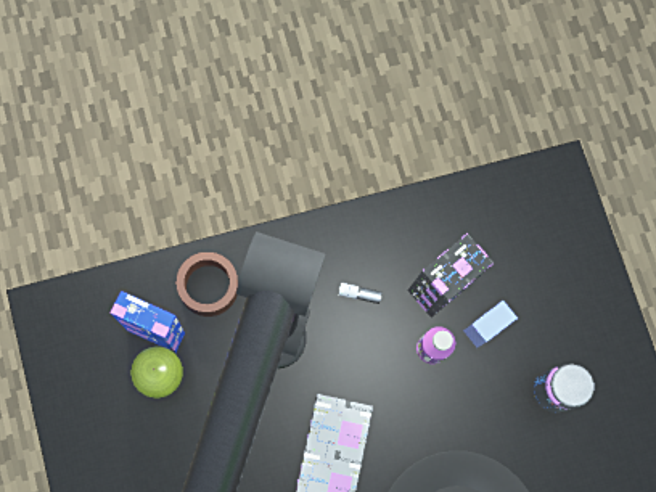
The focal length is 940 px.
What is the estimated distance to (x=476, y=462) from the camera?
5.092 ft

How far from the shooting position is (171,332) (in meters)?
1.440

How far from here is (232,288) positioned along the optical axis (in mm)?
1559

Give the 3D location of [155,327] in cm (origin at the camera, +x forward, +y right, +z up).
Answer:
(140.7, -26.0, -12.2)

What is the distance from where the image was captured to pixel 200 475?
1.009 metres

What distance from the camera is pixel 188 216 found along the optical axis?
2.609m

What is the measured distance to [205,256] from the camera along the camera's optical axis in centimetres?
156.9

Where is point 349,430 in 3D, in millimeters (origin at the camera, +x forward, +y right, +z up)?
(1525, 35, -298)

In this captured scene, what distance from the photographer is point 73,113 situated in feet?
8.726

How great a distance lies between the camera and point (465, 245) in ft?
4.878

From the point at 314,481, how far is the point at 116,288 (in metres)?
0.465

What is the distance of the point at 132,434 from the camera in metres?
1.539

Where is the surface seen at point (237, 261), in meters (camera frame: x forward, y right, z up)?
(1.620, -0.156, -0.026)
